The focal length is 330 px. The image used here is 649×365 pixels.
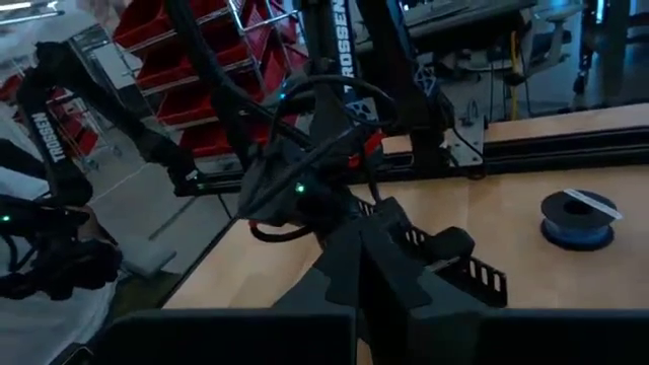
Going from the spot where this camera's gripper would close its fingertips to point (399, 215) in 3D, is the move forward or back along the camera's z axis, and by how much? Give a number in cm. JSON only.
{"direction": "forward", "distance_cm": 15.7}

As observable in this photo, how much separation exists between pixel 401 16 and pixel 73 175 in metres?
0.67

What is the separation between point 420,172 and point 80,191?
0.66 metres

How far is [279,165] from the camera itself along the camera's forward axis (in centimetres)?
29.1

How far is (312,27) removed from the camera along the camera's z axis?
322 mm

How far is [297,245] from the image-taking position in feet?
1.73

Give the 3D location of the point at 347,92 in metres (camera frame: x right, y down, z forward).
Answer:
(0.022, -0.093, 0.338)

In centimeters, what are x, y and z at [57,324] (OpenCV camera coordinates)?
(-58.2, 30.7, 70.2)

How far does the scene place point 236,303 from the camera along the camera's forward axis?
1.503ft

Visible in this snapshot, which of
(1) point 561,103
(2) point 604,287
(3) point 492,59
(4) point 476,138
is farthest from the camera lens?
(1) point 561,103

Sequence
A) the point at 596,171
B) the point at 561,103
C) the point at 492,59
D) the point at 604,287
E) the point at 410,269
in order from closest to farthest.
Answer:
the point at 410,269
the point at 604,287
the point at 596,171
the point at 492,59
the point at 561,103

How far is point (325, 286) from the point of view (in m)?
0.07

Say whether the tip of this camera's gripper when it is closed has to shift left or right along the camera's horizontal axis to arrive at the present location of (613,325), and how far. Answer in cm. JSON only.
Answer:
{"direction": "right", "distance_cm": 2.0}

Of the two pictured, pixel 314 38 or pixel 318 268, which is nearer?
pixel 318 268

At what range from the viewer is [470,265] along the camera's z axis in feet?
1.13

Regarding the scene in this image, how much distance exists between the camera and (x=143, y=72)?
96.00 inches

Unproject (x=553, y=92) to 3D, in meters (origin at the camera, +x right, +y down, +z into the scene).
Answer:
(1.671, -0.665, 2.392)

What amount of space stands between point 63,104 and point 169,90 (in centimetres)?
170.2

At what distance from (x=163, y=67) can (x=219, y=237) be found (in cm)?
225.2

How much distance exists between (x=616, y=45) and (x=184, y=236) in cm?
296.6

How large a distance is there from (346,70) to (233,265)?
0.36 m

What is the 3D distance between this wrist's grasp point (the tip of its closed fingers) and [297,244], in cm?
43.2

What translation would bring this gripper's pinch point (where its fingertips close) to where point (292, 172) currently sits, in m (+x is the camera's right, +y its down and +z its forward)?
(-0.039, -0.027, 0.166)

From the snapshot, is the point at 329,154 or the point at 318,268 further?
the point at 329,154

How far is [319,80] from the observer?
32.8 centimetres

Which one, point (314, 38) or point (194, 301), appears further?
point (194, 301)

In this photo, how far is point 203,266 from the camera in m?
0.56
